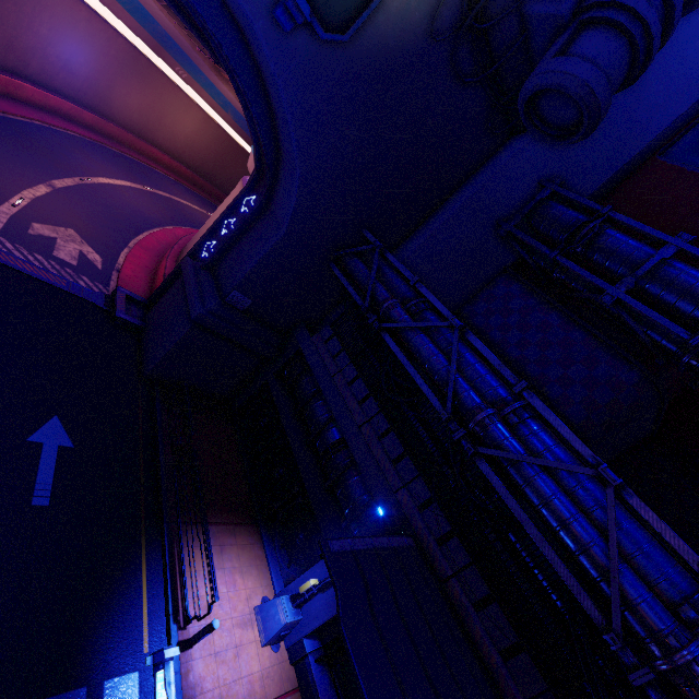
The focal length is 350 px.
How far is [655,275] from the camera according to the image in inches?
435

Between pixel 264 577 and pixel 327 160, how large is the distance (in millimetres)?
14695

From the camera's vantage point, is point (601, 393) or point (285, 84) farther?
point (601, 393)

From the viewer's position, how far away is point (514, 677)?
25.4 feet

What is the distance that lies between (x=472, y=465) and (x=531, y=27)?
565 inches

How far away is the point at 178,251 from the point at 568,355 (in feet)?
74.4

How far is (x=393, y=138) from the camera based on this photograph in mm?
12664

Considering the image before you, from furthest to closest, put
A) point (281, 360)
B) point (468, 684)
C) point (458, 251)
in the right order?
point (281, 360) → point (458, 251) → point (468, 684)

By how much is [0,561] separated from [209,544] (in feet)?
14.4

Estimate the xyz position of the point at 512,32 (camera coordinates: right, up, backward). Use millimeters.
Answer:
(5413, 10518, -11586)

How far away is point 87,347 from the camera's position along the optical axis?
44.4ft

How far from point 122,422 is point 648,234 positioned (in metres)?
18.9

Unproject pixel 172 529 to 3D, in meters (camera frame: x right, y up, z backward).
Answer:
(-5.49, -5.56, -10.82)

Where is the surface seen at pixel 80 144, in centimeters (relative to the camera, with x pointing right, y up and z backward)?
(-2051, 1560, -2662)

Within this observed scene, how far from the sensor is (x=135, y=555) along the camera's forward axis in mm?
9727

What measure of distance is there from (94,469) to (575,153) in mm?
20643

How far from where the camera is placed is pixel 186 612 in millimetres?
9461

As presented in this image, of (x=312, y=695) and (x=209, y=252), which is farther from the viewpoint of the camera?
(x=209, y=252)

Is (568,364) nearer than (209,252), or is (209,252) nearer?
(568,364)

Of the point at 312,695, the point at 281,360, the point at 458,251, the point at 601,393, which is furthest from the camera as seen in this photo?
the point at 281,360

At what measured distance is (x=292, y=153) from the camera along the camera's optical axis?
12070mm

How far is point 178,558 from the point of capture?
10344 mm

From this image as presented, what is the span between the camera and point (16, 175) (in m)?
17.8
